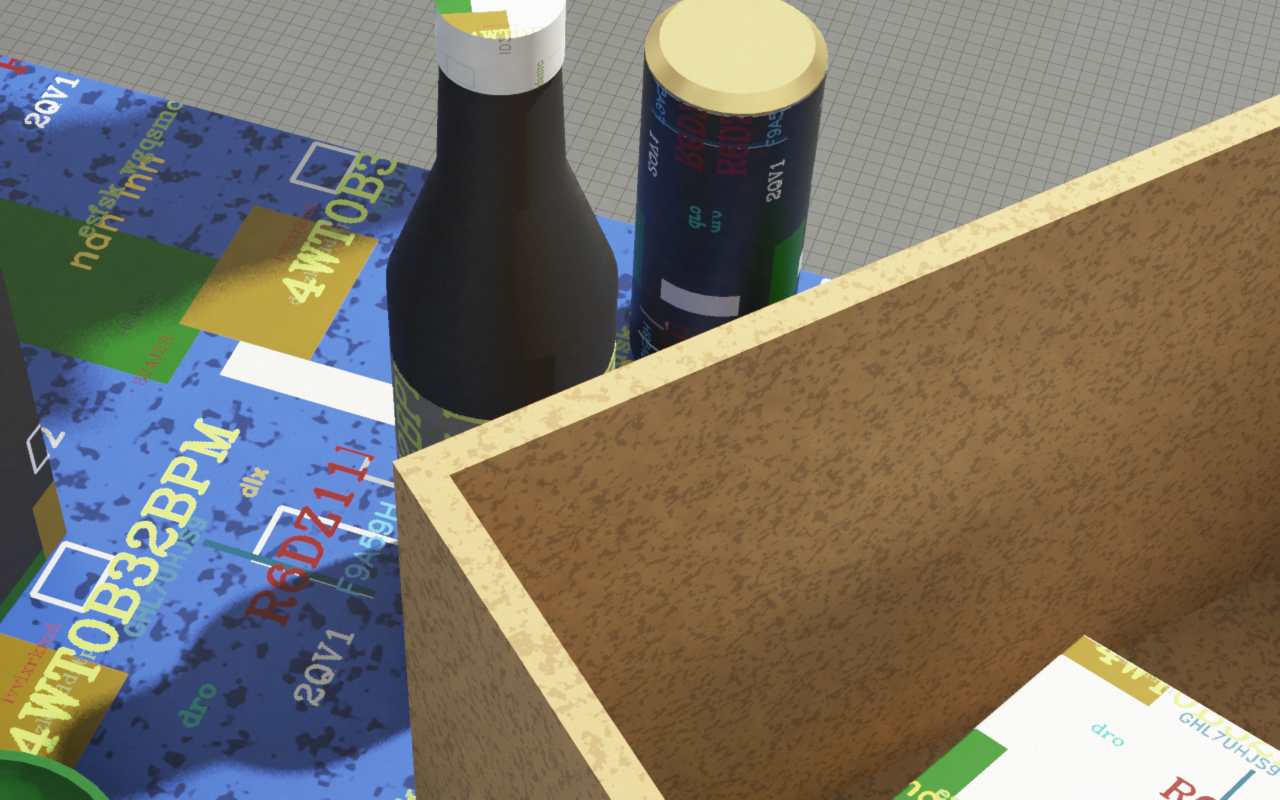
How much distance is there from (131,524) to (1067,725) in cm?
31.0

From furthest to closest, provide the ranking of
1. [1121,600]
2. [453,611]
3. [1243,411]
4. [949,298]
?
[1121,600] → [1243,411] → [949,298] → [453,611]

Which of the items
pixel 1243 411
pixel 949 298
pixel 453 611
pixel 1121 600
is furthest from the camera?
pixel 1121 600

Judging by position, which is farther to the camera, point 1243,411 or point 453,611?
point 1243,411

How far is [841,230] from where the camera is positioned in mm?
1700

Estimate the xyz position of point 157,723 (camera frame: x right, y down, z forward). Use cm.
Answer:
(-13.9, 9.3, 66.9)

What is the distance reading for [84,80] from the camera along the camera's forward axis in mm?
842

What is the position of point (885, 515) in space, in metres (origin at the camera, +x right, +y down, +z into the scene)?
(0.059, 0.028, 0.558)

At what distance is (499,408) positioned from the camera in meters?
0.594

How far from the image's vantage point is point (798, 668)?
23.29 inches

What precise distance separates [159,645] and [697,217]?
8.00 inches

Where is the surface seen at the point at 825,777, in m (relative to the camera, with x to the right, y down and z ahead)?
(0.052, 0.105, 0.648)

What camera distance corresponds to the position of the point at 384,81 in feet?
5.853

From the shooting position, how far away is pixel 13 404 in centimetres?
65.2

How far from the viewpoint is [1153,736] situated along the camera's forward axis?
54.1 centimetres

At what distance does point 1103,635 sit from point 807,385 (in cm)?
22.0

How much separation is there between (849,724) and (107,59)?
1295mm

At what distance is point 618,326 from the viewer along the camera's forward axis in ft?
2.543

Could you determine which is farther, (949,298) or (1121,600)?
(1121,600)

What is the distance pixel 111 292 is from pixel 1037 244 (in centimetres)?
37.6

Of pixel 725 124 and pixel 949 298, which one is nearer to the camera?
pixel 949 298

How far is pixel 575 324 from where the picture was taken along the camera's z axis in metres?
0.583

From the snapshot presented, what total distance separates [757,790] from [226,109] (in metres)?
1.222
